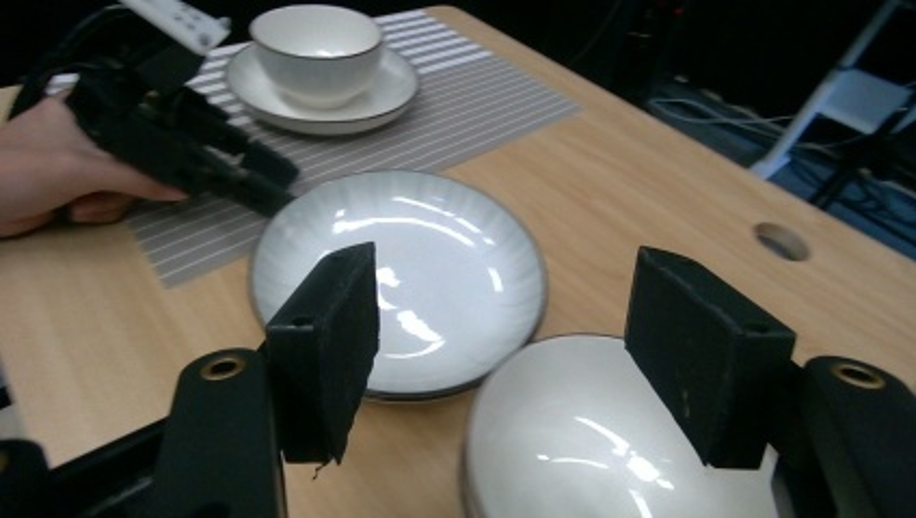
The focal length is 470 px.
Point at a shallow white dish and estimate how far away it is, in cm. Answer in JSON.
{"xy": [580, 450], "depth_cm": 19.0}
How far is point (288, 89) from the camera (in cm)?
41.3
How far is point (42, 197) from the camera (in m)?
0.27
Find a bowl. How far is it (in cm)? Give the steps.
Pixel: (325, 72)
Opposite edges: (258, 57), (381, 57)
Size in the image = 381 − 258 = 123 px
Real size ≈ 10.3 cm
Distance from the camera = focal length × real size / size in the image = 470 × 10.3 / 123 = 39.4 cm
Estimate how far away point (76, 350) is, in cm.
26.4
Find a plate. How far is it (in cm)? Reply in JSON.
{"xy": [463, 277], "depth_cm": 32.4}
